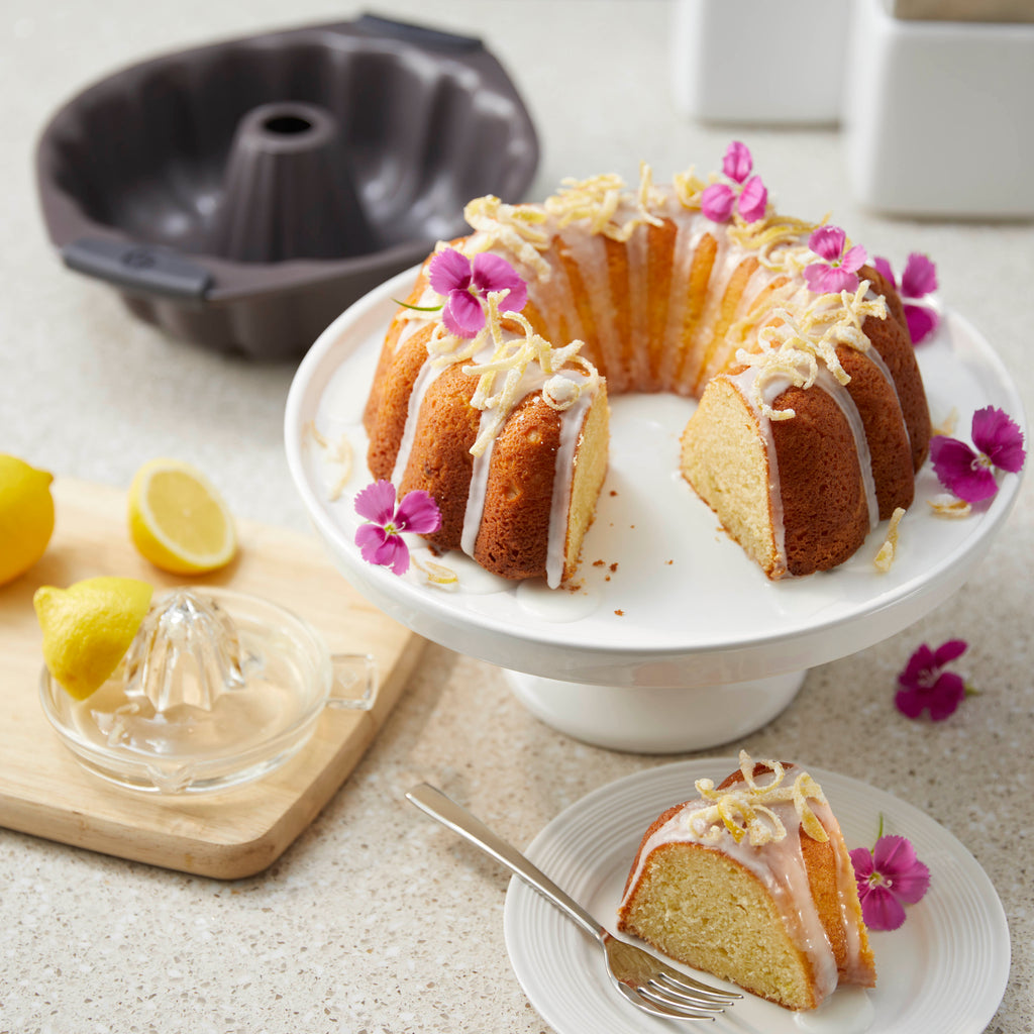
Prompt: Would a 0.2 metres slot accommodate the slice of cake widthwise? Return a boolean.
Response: true

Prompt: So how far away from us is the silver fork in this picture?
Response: Roughly 0.745 metres.

